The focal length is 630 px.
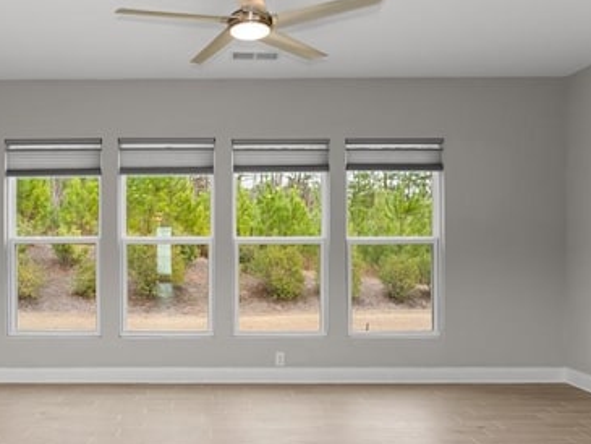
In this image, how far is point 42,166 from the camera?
562cm

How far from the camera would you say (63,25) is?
14.0 ft

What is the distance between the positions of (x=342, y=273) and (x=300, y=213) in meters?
0.68

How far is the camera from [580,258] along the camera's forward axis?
591 centimetres

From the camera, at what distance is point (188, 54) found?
5.03m

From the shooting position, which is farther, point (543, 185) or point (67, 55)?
point (543, 185)

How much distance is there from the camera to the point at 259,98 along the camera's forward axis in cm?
584

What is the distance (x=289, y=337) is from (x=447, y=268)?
5.24ft

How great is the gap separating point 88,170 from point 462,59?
3386 mm

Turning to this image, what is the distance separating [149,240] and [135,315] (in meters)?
0.71

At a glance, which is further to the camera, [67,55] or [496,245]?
[496,245]

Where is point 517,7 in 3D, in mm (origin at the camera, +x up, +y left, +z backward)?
(1385, -1416, -4374)

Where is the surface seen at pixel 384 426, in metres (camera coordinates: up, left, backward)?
(-1.41, -0.60, -4.37)

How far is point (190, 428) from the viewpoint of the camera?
13.6ft

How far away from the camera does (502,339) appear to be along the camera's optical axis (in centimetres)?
603

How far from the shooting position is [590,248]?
5781mm

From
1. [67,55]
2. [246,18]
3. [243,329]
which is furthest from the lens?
[243,329]

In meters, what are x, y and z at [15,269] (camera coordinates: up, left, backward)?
(-0.44, 2.63, -5.59)

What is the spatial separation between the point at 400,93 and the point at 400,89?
1.1 inches

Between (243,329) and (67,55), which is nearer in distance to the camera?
(67,55)

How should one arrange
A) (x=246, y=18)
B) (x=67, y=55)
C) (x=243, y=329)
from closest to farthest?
(x=246, y=18) → (x=67, y=55) → (x=243, y=329)

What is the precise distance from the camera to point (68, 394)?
503 centimetres

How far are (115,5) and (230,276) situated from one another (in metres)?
2.65
